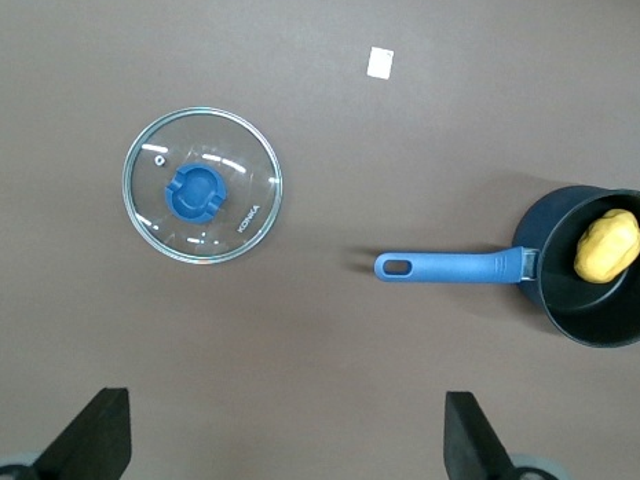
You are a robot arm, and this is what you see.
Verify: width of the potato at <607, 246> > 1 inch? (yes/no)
yes
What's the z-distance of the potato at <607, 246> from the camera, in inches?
22.7 inches
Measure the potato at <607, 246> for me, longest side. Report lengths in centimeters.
8.6 centimeters
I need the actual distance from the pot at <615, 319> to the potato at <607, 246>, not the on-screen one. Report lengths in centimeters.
9.1 centimeters
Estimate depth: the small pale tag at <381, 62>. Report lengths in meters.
0.578 meters
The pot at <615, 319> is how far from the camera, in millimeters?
600 millimeters
